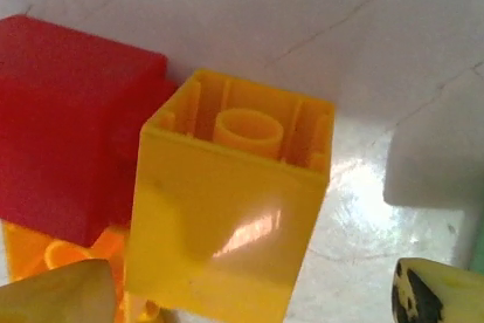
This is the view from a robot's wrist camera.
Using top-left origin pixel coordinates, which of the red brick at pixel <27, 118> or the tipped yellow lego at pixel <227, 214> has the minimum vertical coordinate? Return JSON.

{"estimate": "the red brick"}

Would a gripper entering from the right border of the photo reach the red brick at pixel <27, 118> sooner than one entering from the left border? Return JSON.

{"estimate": "no"}

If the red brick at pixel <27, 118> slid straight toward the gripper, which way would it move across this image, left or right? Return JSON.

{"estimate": "right"}

